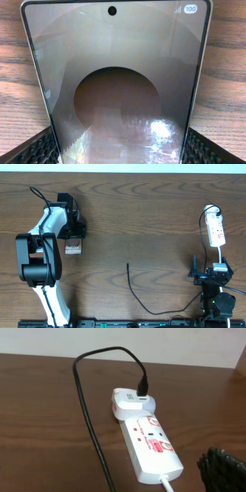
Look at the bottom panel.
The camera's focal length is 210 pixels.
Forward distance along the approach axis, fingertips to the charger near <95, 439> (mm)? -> approx. 211 millimeters
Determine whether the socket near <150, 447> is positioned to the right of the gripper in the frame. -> yes
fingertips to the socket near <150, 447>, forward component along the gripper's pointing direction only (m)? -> approx. 0.173 meters
